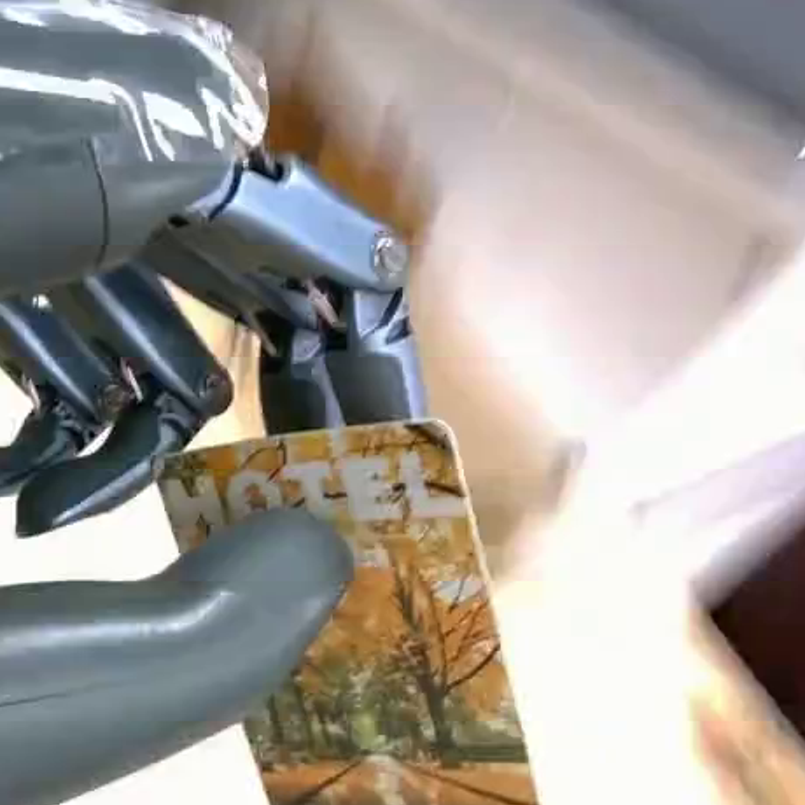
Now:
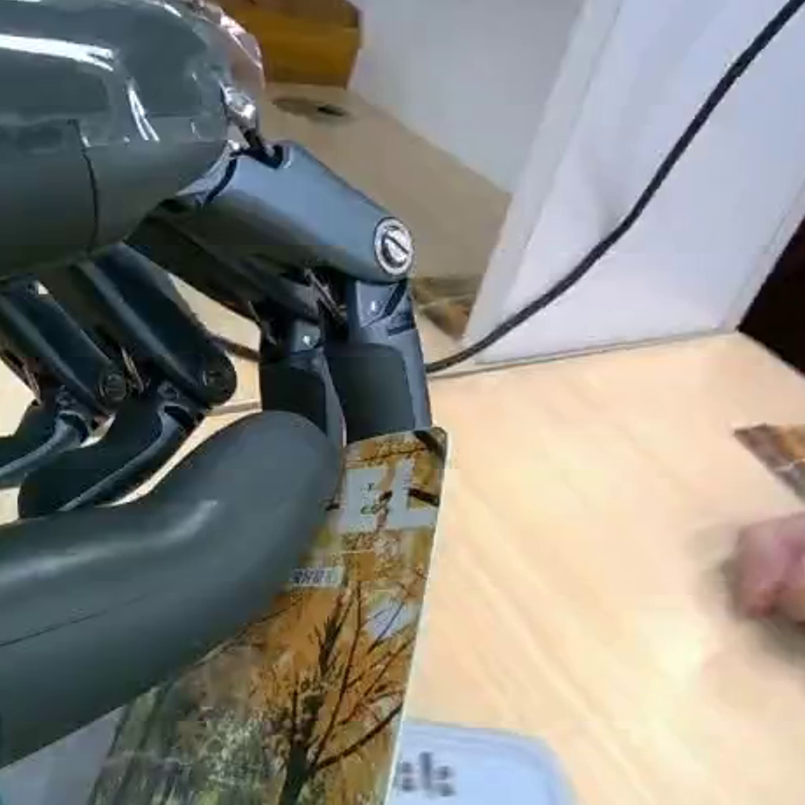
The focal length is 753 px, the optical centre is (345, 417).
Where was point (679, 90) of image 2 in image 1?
[717, 452]
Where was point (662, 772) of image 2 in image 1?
out of view
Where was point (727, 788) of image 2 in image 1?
out of view
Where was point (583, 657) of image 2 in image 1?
out of view
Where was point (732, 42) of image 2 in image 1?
[760, 430]
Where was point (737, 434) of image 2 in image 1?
[685, 715]
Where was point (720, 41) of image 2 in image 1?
[753, 427]
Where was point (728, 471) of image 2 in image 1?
[679, 749]
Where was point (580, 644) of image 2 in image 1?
out of view
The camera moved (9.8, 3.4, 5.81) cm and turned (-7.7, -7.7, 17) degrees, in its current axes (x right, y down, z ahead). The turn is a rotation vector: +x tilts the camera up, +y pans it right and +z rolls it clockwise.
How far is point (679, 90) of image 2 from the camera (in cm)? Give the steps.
In image 1: (717, 452)
Lens distortion: small
With the camera's turn undone = (717, 452) rotated by (7.7, 7.7, -17) degrees = (835, 214)
Parallax in x = 835 - 679 = 156 px
Pixels from centre = 835 - 345 = 490 px
Depth = (focal length × move right - pixels from centre × move ahead) / parallax = (753 × 9.8 - 490 × 5.81) / 156 = (7379.4 - 2846.9) / 156 = 4532.5 / 156 = 29.1 cm
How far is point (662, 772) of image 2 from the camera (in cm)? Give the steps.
In image 1: out of view, so can't triangulate
Depth ≈ 19.3 cm
